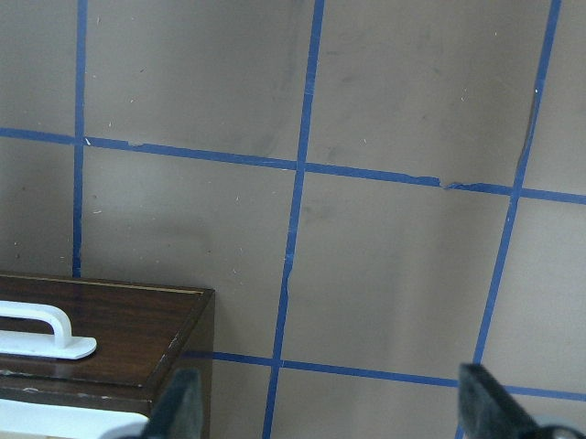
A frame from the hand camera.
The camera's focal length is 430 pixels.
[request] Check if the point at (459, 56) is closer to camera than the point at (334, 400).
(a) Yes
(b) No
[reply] a
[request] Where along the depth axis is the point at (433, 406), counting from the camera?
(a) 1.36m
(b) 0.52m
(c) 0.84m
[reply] b
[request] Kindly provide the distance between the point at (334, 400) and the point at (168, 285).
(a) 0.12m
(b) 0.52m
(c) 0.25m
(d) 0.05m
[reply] c
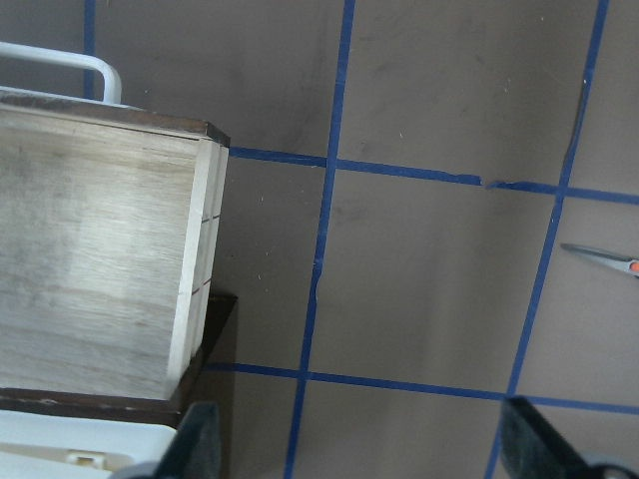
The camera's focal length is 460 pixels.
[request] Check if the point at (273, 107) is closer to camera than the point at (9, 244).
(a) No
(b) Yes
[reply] a
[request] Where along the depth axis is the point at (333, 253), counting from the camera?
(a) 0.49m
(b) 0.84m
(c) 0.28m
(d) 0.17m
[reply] a
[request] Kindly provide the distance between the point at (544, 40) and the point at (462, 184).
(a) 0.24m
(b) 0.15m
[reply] b
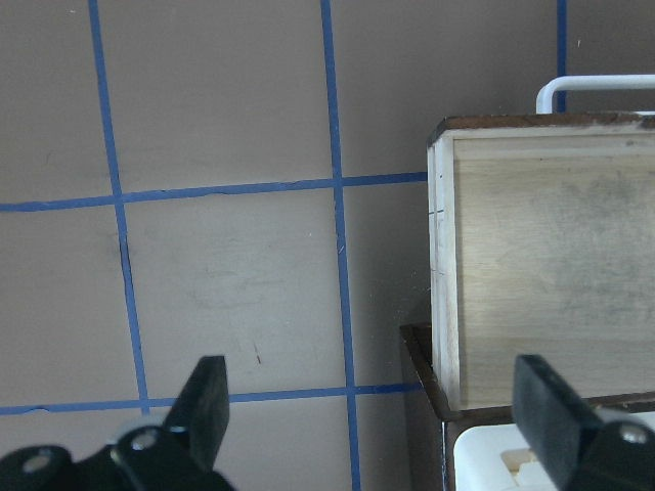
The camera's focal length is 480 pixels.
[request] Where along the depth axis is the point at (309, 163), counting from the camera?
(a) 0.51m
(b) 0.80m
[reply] a
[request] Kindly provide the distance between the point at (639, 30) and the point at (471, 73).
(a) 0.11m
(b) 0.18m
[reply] b
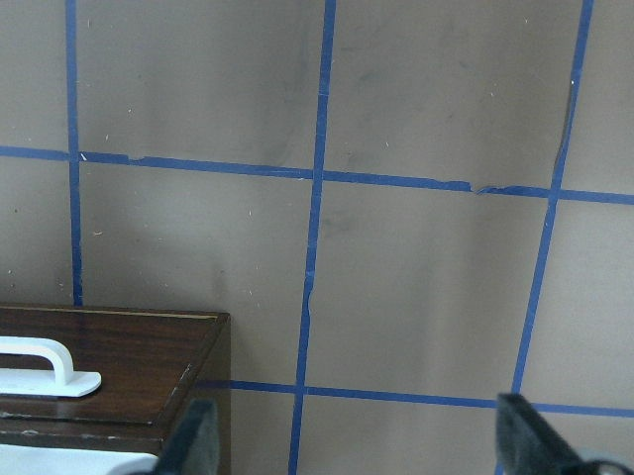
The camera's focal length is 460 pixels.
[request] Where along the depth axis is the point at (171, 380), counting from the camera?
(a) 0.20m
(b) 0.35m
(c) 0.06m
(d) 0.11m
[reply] b
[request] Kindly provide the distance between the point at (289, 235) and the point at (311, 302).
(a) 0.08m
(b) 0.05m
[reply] a
